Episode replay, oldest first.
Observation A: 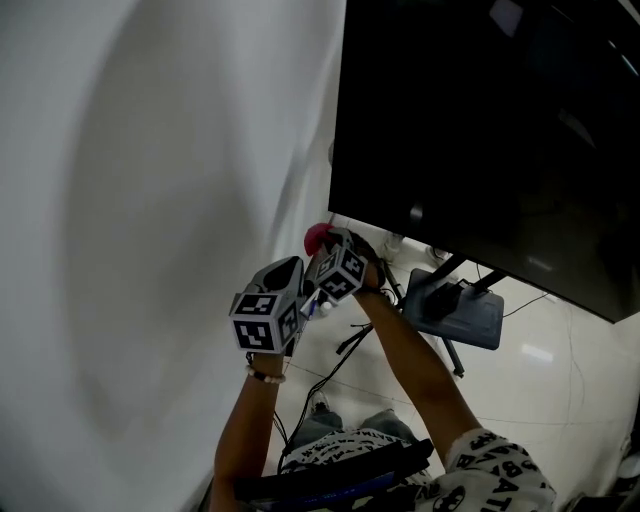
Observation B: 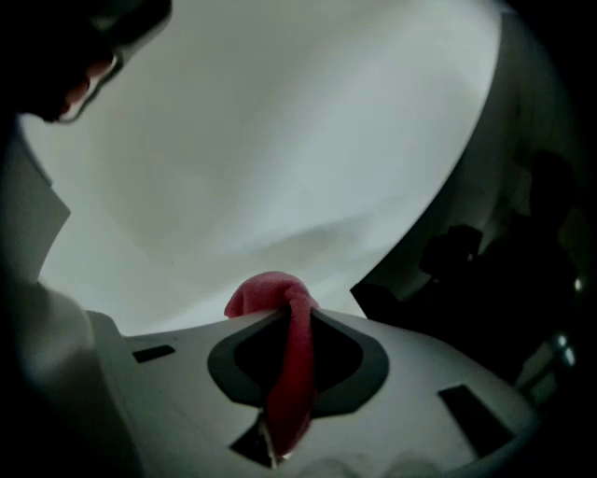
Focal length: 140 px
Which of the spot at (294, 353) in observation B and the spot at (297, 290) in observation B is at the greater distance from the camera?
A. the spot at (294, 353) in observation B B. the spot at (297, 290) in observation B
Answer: B
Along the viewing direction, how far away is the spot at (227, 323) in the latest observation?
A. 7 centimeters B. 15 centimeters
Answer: A
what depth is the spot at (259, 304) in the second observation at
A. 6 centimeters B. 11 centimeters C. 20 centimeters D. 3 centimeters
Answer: B
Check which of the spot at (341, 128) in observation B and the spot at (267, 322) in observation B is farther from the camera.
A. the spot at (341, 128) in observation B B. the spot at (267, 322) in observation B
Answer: A
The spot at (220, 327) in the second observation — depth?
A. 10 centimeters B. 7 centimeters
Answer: B
